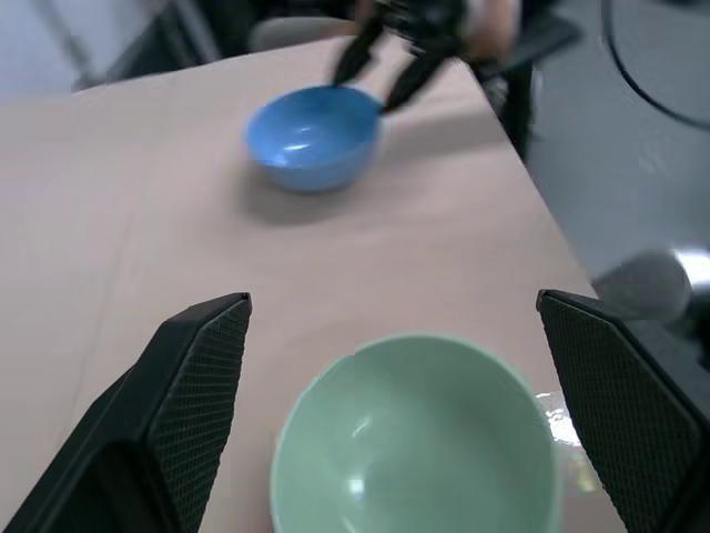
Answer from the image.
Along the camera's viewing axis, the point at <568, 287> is 12.2 in out.
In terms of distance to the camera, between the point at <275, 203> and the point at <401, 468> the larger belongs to the point at <275, 203>.
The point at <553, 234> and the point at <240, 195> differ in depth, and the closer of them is the point at <553, 234>.
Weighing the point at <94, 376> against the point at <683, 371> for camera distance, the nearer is the point at <683, 371>.
